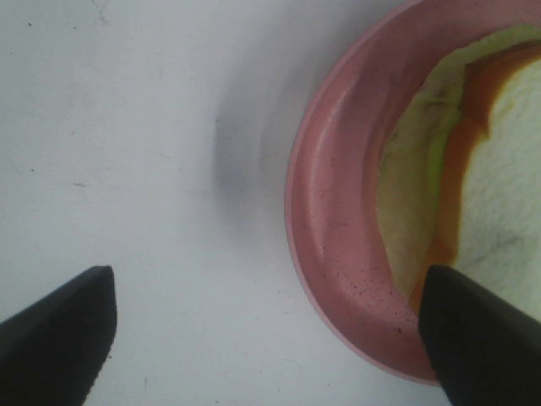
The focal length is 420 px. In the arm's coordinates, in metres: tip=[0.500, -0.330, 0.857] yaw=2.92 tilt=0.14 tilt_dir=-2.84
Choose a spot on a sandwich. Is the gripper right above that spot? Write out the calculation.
Sandwich: pixel (507, 152)
Going straight down, the gripper lands at: (241, 189)
Error right in the picture ≈ 0.107 m
Error up in the picture ≈ 0.028 m
Picture right, in the arm's axes = (cos(yaw), sin(yaw)) = (cos(2.92), sin(2.92)) = (-0.976, 0.220)
Picture up, in the arm's axes = (-sin(yaw), cos(yaw)) = (-0.220, -0.976)
Move = error right · picture right + error up · picture up = 0.107 · (-0.976, 0.220) + 0.028 · (-0.220, -0.976) = (-0.111, -0.004) m
Goal = tip + move = (0.500, -0.330) + (-0.111, -0.004) = (0.389, -0.334) m
Distance to move = √((-0.111)² + (-0.004)²) = 0.111 m
Lined up (within 0.02 m)? 0.111 ≥ 0.02, so no
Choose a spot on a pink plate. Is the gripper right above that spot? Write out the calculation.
Pink plate: pixel (334, 211)
Going straight down, the gripper lands at: (241, 189)
Error right in the picture ≈ 0.048 m
Error up in the picture ≈ -0.011 m
Picture right, in the arm's axes = (cos(yaw), sin(yaw)) = (cos(2.92), sin(2.92)) = (-0.976, 0.220)
Picture up, in the arm's axes = (-sin(yaw), cos(yaw)) = (-0.220, -0.976)
Move = error right · picture right + error up · picture up = 0.048 · (-0.976, 0.220) + (-0.011) · (-0.220, -0.976) = (-0.044, 0.021) m
Goal = tip + move = (0.500, -0.330) + (-0.044, 0.021) = (0.456, -0.309) m
Distance to move = √((-0.044)² + 0.021²) = 0.049 m
Lined up (within 0.02 m)? 0.049 ≥ 0.02, so no
